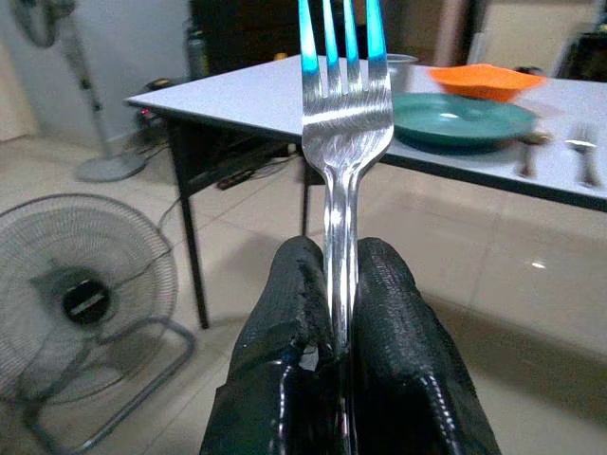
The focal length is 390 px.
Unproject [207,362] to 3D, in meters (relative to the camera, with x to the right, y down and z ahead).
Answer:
(-0.256, 0.369, 1.014)

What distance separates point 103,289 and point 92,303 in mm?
35

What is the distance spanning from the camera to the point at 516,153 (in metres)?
0.498

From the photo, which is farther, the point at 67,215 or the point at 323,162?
the point at 67,215

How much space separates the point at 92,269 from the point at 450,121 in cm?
75.2

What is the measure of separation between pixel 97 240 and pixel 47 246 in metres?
0.090

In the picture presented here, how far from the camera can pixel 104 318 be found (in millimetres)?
829

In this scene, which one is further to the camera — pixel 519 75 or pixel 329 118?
pixel 519 75

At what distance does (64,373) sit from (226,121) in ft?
2.061

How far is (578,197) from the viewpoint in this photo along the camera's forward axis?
1.366 ft

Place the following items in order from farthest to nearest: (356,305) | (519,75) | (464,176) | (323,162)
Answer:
(519,75) → (464,176) → (323,162) → (356,305)

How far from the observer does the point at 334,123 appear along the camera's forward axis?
12.0 cm

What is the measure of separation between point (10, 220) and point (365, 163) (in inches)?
33.08

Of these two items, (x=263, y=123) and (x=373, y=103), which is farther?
(x=263, y=123)

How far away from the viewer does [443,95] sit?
0.630 meters

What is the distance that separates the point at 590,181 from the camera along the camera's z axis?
436 mm

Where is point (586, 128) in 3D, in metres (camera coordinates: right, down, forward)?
(0.420, -0.140, 0.569)

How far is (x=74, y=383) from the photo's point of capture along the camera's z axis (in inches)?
32.58

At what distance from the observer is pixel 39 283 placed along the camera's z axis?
75.9 cm

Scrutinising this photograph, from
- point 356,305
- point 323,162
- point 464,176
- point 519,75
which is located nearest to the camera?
point 356,305

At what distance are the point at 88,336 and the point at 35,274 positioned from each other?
167 mm

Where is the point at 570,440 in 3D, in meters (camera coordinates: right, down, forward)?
(0.593, 0.484, 0.857)

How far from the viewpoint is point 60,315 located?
0.779 m
